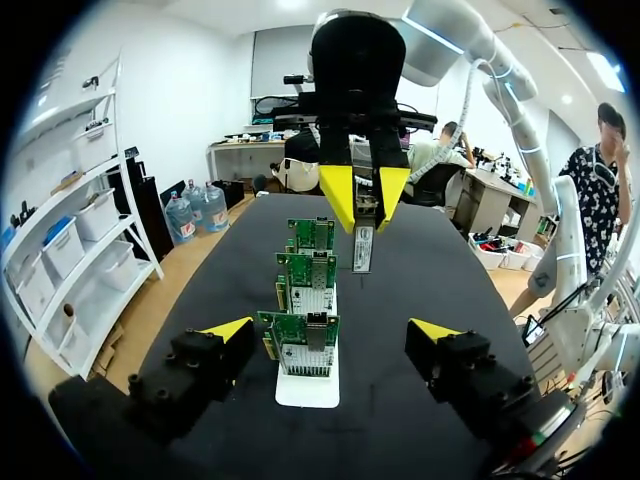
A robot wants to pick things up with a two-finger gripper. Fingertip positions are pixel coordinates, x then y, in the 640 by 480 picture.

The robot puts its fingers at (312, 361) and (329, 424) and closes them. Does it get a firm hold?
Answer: No

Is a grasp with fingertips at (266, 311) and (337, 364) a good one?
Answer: No

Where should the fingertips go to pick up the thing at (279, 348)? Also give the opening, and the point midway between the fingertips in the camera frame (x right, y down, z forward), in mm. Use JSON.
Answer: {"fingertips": [[255, 341], [342, 330]], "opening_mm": 75, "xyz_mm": [-25, 77, 162]}

